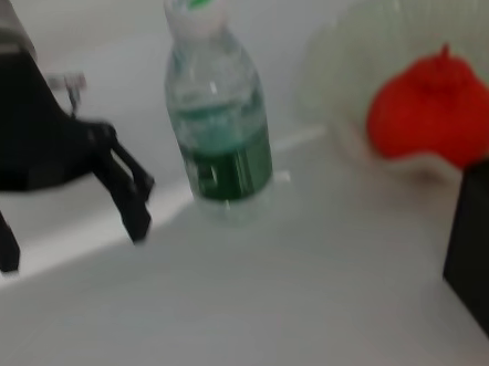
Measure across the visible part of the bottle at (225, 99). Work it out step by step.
Real size ≈ 5.9 cm
Opposite edges: (167, 108), (262, 95)
Apparent size = sqrt((262 - 167)^2 + (108 - 95)^2) = 96 px
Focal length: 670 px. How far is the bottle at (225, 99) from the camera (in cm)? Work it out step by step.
Distance = focal length * real size / apparent size = 670 * 5.9 / 96 = 41.2 cm
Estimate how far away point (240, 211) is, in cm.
46.7
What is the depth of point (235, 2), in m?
0.640
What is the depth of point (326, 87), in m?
0.493
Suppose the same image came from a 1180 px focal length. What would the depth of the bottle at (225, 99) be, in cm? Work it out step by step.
Distance = focal length * real size / apparent size = 1180 * 5.9 / 96 = 72.5 cm
